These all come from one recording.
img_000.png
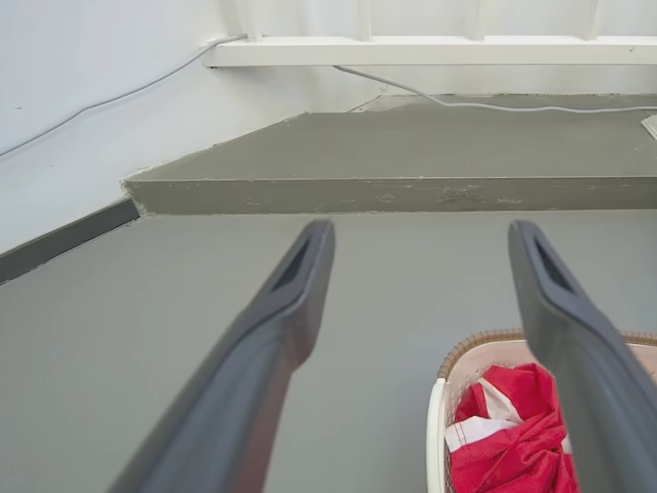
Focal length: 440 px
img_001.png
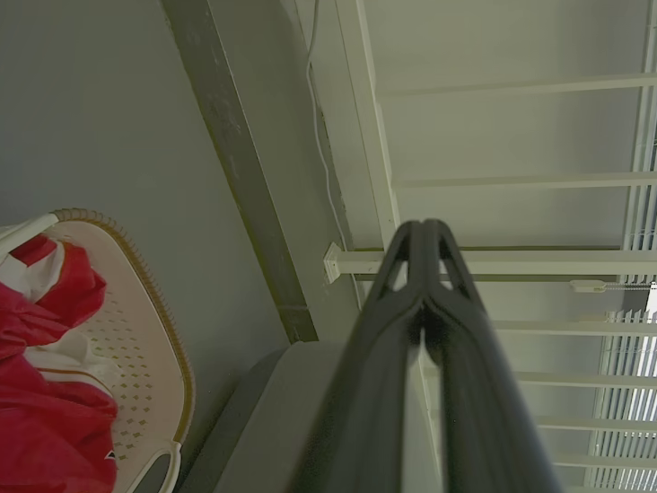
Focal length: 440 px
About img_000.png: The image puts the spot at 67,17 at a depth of 62.5 centimetres.
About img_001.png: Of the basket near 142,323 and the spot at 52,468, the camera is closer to the spot at 52,468.
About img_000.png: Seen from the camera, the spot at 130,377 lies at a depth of 62.0 centimetres.
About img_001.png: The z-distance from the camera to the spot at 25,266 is 40.0 centimetres.
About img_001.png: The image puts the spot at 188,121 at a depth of 71.8 centimetres.
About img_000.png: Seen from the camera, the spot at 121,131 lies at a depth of 75.6 centimetres.
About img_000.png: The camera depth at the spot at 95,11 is 63.9 centimetres.
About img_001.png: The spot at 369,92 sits 76.8 centimetres from the camera.
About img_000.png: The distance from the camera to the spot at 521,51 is 67.0 centimetres.
